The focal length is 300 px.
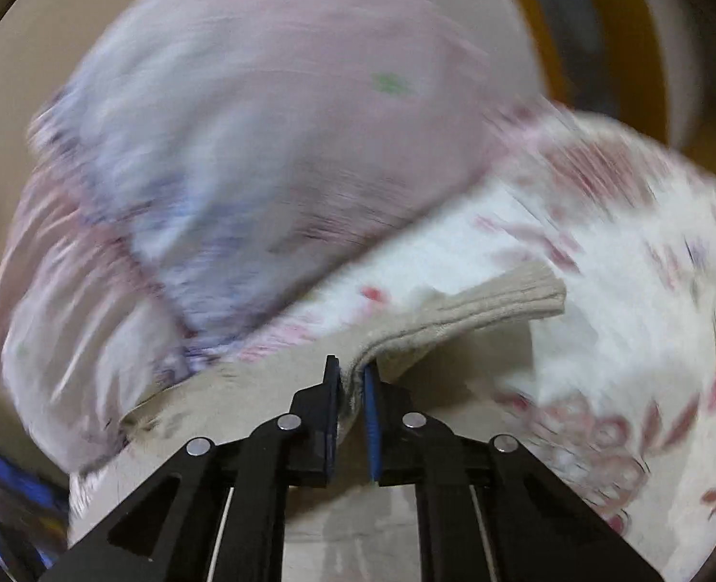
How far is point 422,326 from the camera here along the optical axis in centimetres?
10.9

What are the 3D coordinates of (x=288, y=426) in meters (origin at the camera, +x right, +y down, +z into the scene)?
(-0.019, 0.038, 0.074)

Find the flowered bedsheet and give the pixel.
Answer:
(616,314)

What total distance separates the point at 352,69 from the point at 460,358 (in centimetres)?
23.5

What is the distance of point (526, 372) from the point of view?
0.417 feet

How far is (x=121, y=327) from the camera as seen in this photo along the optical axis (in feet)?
0.793

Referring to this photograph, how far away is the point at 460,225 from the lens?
0.715ft

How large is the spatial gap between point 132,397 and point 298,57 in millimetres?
381

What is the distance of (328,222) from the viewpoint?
276 mm

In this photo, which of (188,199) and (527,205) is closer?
(527,205)

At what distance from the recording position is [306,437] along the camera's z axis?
7.4cm

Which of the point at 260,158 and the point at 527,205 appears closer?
the point at 527,205

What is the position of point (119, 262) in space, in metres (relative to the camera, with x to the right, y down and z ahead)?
(-0.259, -0.031, 0.244)

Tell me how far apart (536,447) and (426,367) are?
0.247 ft

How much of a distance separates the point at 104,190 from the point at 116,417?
0.857 feet

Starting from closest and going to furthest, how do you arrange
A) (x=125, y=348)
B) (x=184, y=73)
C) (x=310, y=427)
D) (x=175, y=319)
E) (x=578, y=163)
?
(x=310, y=427) < (x=184, y=73) < (x=578, y=163) < (x=125, y=348) < (x=175, y=319)

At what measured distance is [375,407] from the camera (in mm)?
86

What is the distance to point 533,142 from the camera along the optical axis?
23.7 centimetres
